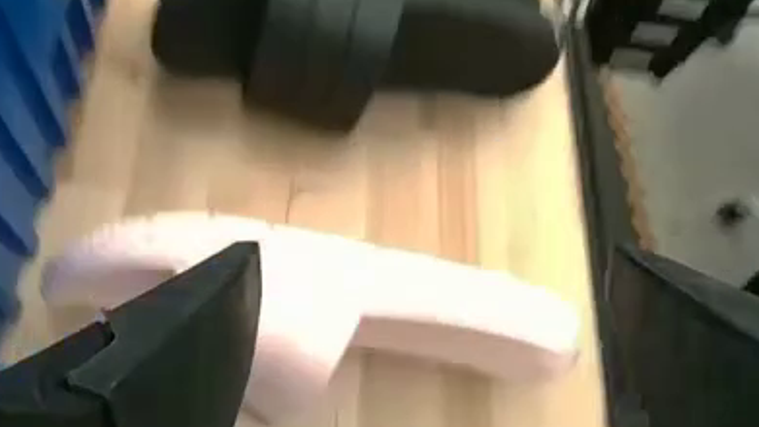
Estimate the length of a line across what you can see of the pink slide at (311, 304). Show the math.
Actual size: about 7.6 cm
Endpoints: (290, 414), (325, 236)
Size in pixels = sqrt((325 - 290)^2 + (414 - 236)^2) = 181 px
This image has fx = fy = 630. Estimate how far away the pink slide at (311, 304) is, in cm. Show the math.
Depth = focal length * actual size / size in pixels = 630 * 7.6 / 181 = 26.5 cm
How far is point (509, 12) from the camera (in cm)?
35.5
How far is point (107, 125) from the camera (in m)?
0.354
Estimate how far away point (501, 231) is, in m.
0.377
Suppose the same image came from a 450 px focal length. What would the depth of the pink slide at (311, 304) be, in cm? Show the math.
Depth = focal length * actual size / size in pixels = 450 * 7.6 / 181 = 18.9 cm
